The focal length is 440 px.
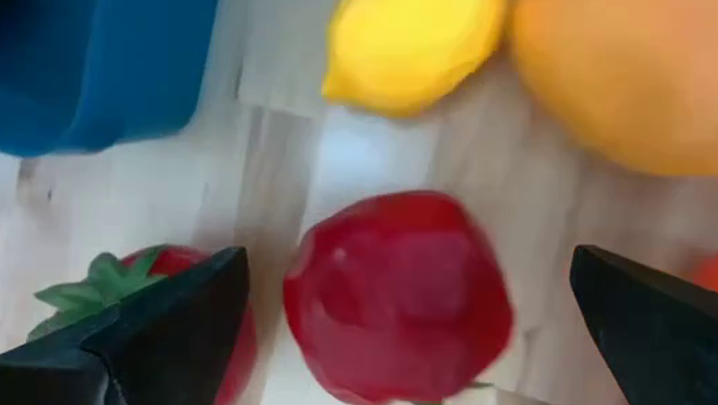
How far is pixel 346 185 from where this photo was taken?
0.174 m

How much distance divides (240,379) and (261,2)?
14.1 centimetres

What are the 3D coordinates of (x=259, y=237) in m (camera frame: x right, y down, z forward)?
(-0.041, 0.014, 0.182)

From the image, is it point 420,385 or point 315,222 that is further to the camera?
point 315,222

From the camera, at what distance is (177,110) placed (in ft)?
0.543

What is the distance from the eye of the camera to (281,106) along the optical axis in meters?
0.176

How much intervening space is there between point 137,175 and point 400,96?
0.122 m

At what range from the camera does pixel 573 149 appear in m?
0.158

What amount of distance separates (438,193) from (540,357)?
0.073 m

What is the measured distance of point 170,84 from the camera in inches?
6.11

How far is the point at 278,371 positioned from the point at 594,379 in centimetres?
12.4

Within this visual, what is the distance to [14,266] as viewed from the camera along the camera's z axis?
0.203 metres

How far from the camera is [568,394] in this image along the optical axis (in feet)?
0.546

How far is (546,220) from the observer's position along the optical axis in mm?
162

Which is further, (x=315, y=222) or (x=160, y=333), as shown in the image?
(x=315, y=222)

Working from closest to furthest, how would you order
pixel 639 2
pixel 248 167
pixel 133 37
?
pixel 639 2 < pixel 133 37 < pixel 248 167

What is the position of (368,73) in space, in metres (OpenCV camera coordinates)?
(0.003, -0.038, 0.131)

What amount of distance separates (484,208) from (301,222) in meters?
0.072

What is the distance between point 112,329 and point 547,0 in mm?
125

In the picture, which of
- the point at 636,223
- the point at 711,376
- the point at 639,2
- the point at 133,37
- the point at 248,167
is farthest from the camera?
the point at 248,167

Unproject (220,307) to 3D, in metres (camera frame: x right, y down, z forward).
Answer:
(-0.029, 0.022, 0.093)

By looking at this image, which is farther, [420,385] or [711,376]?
[420,385]

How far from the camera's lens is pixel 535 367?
0.550 ft
